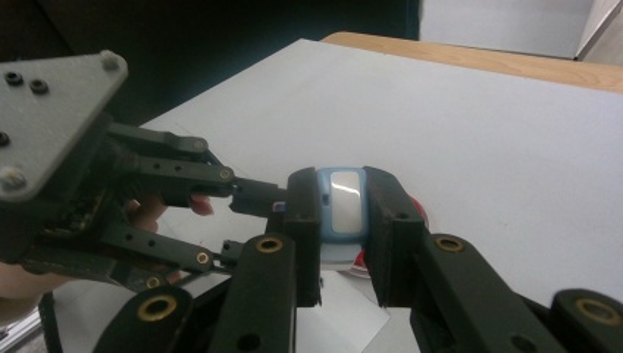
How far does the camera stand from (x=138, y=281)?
0.429 ft

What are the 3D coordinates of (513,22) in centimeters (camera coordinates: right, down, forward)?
(90.5, -68.6, 140.5)

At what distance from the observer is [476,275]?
0.062m

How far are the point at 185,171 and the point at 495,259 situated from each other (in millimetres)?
203

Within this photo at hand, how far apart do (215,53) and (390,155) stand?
727 mm

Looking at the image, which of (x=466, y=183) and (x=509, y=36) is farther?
(x=509, y=36)

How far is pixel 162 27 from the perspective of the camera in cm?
78.5

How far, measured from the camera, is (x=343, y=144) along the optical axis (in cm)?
34.2

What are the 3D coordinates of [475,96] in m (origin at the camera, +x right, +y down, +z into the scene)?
(0.186, -0.091, 0.356)

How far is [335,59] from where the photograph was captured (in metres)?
0.510

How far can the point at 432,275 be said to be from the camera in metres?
0.066

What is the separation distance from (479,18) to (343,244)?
5.789 feet

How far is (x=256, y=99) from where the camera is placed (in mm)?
463

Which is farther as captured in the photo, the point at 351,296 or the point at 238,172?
the point at 238,172

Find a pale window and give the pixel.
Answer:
[341,202]

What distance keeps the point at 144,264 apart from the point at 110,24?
82.4 centimetres

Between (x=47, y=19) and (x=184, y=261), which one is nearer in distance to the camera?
(x=184, y=261)

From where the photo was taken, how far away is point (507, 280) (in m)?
0.201
